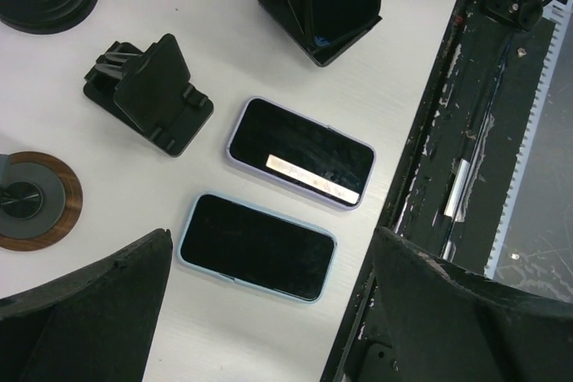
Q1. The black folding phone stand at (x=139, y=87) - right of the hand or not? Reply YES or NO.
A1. NO

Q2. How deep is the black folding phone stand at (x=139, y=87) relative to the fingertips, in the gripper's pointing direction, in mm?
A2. 148 mm

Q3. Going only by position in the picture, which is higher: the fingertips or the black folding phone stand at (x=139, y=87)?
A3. the black folding phone stand at (x=139, y=87)

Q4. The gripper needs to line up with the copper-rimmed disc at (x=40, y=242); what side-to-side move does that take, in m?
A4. 0.215 m left

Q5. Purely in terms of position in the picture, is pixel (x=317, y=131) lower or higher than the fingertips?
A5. higher

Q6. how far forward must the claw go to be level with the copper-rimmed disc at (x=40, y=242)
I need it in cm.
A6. 8.6 cm

